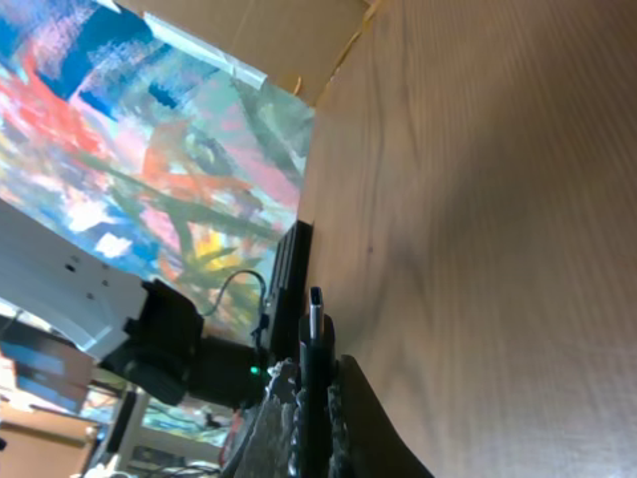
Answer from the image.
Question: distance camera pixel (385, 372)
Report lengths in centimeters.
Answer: Around 29 centimeters.

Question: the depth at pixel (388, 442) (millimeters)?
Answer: Around 62 millimeters.

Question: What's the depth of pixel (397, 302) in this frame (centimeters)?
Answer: About 31 centimeters.

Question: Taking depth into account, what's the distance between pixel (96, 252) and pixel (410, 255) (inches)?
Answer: That's roughly 51 inches.

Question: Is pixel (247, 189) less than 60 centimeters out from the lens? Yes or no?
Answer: No

